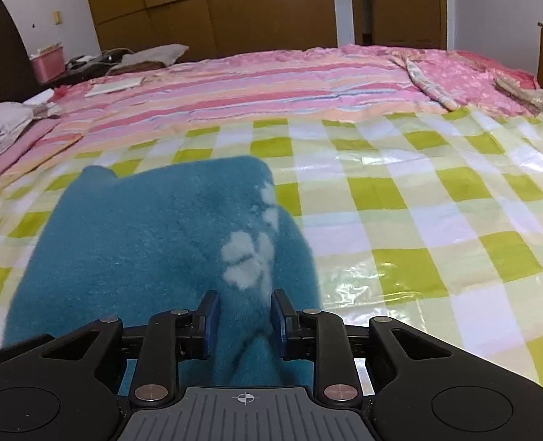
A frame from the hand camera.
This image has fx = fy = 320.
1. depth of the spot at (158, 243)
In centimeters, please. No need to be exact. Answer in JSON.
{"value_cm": 20}
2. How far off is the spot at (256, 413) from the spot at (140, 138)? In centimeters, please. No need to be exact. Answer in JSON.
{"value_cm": 57}
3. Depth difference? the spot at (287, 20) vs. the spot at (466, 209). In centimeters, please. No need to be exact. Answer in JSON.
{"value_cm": 155}
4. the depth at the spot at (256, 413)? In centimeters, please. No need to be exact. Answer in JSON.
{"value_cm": 5}
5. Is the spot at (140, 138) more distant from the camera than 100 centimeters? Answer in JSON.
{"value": false}
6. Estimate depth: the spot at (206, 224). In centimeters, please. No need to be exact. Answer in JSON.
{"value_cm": 21}
